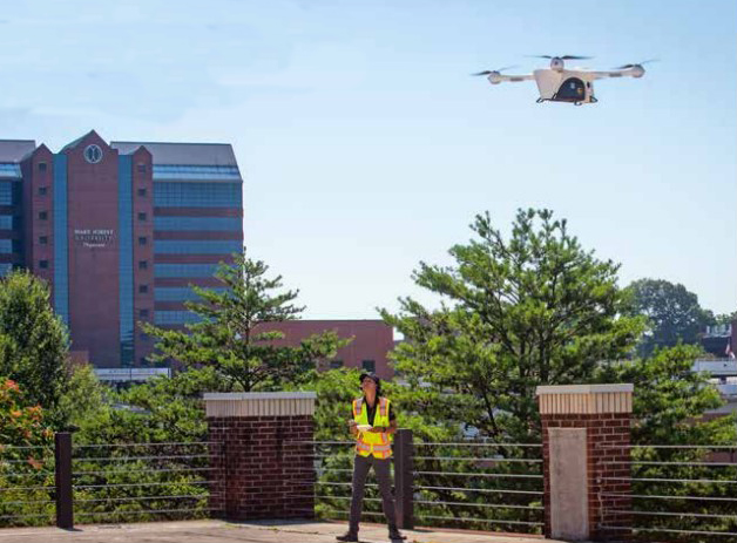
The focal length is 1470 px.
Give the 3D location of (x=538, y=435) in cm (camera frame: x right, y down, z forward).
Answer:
(386, 374, 3347)

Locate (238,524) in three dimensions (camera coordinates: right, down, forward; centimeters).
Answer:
(-145, 283, 1641)

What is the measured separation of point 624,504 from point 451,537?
5.87 ft

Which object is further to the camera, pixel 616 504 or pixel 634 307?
pixel 634 307

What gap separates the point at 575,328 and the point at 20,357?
92.5ft

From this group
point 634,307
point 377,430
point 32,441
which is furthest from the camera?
point 634,307

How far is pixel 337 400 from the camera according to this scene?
126 ft

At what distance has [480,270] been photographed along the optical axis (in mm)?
38969

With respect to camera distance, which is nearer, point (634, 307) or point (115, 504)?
point (115, 504)

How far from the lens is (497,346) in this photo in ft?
123

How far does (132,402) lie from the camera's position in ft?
148

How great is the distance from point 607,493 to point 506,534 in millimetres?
1542

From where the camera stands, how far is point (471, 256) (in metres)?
39.2

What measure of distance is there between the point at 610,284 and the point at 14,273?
1713 inches

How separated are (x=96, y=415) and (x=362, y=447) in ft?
95.0

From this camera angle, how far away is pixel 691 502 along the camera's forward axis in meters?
30.6

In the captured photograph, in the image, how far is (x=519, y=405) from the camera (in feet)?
114

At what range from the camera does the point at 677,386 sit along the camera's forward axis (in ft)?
120

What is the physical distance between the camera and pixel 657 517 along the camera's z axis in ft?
99.1

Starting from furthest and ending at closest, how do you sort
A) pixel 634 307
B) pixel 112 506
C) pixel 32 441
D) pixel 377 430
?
pixel 634 307, pixel 32 441, pixel 112 506, pixel 377 430

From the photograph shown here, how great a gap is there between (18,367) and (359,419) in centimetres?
4333

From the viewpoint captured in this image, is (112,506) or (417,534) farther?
(112,506)

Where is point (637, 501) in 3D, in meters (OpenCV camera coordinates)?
(5.75, 4.91, 31.38)
